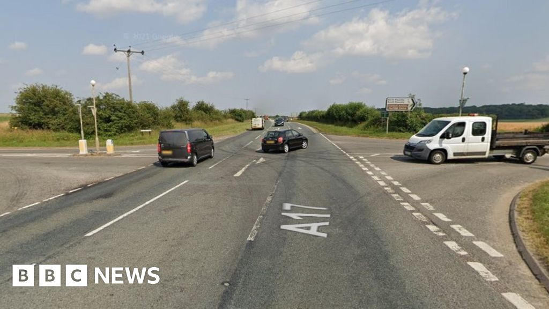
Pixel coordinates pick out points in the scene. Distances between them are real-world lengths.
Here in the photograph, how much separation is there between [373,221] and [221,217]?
320 cm

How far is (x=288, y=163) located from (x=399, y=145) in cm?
1203

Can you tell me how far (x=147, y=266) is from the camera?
401 centimetres

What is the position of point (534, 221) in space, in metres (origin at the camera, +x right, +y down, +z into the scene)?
(4.95, 1.27, 5.25)

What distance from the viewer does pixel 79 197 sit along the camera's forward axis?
7.93 meters

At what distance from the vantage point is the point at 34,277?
3.75 metres

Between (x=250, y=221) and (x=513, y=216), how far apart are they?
541cm

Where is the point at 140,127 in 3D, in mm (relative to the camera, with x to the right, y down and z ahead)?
(-14901, -3016, 30781)

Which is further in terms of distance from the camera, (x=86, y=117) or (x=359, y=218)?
(x=86, y=117)

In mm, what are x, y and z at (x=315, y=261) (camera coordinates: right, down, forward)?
(606, 1582, 4086)

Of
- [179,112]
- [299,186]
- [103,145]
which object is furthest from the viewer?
[179,112]

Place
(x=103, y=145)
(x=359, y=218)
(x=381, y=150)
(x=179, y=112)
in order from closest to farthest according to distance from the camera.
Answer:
(x=359, y=218) → (x=381, y=150) → (x=103, y=145) → (x=179, y=112)

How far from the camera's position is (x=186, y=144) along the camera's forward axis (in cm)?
1248

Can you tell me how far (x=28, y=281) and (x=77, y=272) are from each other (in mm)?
539

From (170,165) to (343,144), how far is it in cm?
1390

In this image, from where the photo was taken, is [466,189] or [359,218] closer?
[359,218]

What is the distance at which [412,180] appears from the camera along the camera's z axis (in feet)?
31.0

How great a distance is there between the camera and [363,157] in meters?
15.1

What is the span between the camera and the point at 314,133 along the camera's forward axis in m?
35.7

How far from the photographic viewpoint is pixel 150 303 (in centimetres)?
317

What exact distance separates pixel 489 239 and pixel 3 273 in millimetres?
7545

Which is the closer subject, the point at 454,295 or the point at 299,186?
the point at 454,295

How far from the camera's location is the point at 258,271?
380 centimetres
